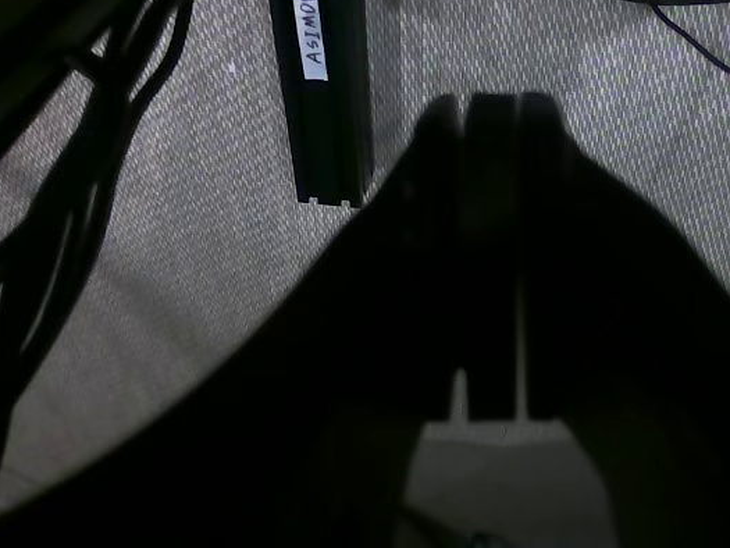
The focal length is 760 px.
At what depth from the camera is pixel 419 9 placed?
0.61m

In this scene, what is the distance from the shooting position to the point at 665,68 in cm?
59.3

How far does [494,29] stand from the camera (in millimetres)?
608

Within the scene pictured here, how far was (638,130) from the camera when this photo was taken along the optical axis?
63.8 cm

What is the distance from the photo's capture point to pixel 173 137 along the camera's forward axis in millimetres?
742

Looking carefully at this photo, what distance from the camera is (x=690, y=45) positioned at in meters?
0.57

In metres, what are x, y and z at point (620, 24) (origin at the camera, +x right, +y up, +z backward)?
(0.205, 0.203, -0.578)

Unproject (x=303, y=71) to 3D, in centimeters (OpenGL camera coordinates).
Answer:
(-4.8, 16.7, -64.4)

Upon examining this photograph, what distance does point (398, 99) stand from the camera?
677mm

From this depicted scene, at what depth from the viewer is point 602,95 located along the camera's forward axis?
2.046 ft

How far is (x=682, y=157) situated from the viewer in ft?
2.12

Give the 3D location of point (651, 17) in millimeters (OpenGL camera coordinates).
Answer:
(227, 206, -565)

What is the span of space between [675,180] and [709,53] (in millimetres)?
132
